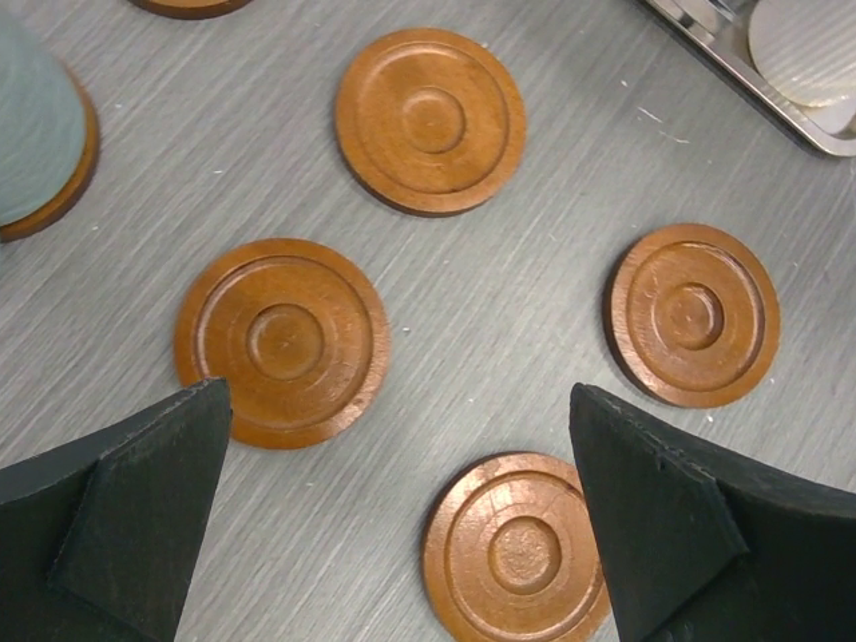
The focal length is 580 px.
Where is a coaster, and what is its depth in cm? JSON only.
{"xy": [430, 99], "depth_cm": 33.1}
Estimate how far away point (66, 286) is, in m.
0.29
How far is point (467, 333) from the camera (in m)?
0.32
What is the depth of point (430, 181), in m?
0.32
